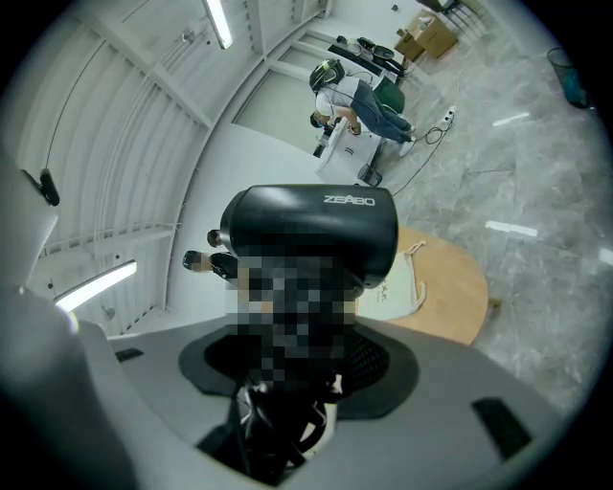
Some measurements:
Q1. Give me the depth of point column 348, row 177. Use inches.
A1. 74 in

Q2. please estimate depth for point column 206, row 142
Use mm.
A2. 1806 mm

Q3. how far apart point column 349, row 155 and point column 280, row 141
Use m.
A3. 1.13 m

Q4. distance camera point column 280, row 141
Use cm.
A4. 204 cm

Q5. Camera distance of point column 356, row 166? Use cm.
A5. 180 cm

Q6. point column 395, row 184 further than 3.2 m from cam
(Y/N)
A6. N

